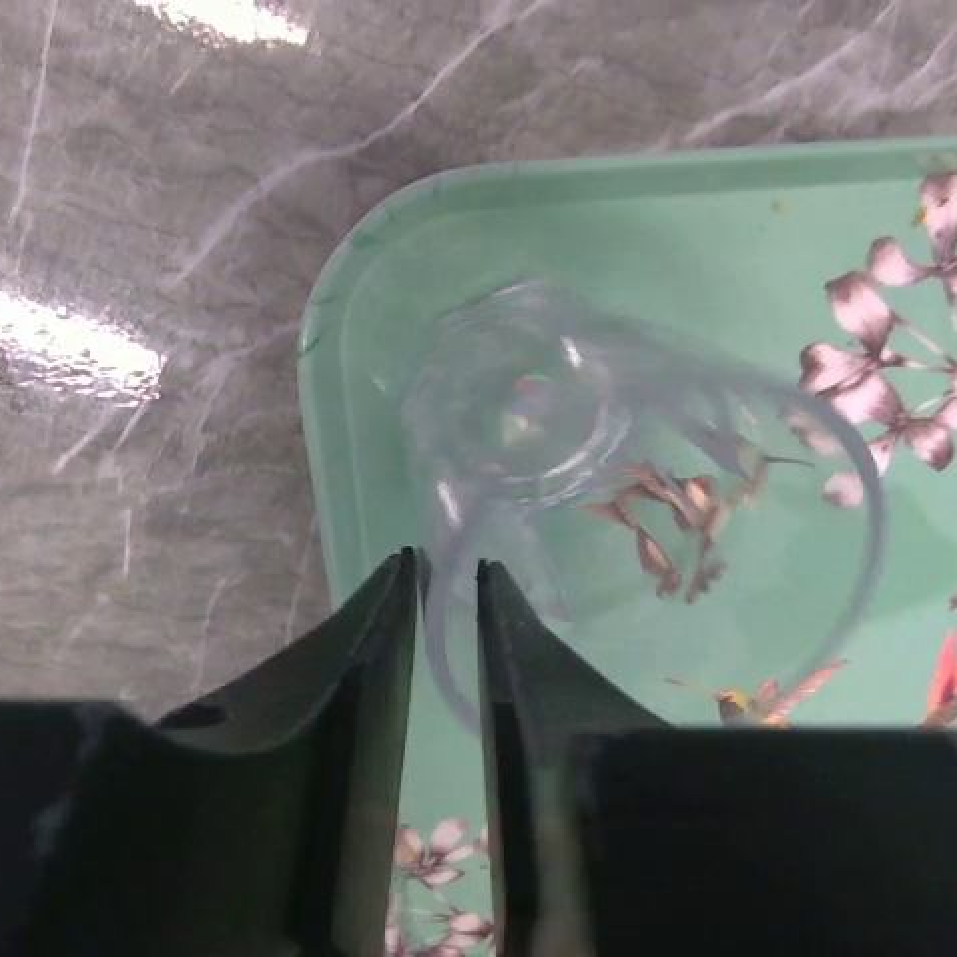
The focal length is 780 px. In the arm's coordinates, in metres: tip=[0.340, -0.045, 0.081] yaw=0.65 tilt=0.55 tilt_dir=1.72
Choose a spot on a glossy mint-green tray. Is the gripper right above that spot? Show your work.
Glossy mint-green tray: pixel (788, 254)
Where the gripper would land: (386, 454)
Offset right in the picture ≈ 0.113 m
Offset up in the picture ≈ 0.050 m
Picture right, in the arm's axes = (cos(yaw), sin(yaw)) = (cos(0.65), sin(0.65)) = (0.796, 0.605)
Picture up, in the arm's axes = (-sin(yaw), cos(yaw)) = (-0.605, 0.796)
Move = offset right * picture right + offset up * picture up = 0.113 * (0.796, 0.605) + 0.050 * (-0.605, 0.796) = (0.060, 0.108) m
Target = tip + move = (0.340, -0.045) + (0.060, 0.108) = (0.400, 0.063) m
Distance to move = sqrt(0.060^2 + 0.108^2) = 0.124 m
Lined up (within 0.02 m)? 0.124 >= 0.02, so no
